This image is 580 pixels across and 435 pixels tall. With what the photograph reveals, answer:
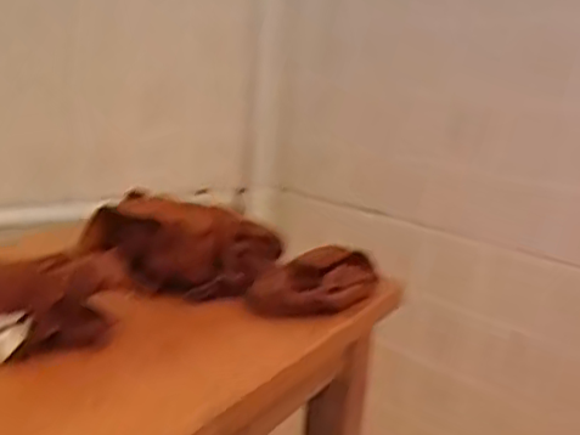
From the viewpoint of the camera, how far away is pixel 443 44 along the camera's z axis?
32.94 inches

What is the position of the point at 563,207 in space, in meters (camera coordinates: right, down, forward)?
(0.258, -0.010, 0.706)

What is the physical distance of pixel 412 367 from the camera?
0.824m

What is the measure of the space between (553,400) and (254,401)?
48.9cm

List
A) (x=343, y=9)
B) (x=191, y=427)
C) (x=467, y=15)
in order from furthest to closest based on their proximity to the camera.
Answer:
(x=343, y=9) > (x=467, y=15) > (x=191, y=427)

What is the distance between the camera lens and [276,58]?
37.88 inches

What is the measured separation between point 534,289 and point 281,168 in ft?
1.237

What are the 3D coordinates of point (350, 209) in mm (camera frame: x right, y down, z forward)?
(74, -10, 903)

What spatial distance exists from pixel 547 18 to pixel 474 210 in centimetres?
19.9

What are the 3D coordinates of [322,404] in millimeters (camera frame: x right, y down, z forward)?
(22, 125, 497)

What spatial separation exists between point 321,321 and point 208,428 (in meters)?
0.126

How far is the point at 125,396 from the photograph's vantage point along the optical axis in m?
0.318

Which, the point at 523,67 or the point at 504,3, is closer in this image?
the point at 504,3

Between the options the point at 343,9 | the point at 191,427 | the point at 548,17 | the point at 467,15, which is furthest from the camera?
the point at 343,9

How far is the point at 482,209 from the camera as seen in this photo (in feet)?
2.500

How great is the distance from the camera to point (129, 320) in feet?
1.282

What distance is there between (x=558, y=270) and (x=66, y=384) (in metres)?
0.528

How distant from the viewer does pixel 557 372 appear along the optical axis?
0.721 meters

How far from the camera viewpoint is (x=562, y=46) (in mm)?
740

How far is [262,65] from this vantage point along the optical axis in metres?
0.959

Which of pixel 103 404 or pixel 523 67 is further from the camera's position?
pixel 523 67

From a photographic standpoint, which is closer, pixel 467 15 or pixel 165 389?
pixel 165 389

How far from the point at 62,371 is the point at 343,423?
22.7 cm
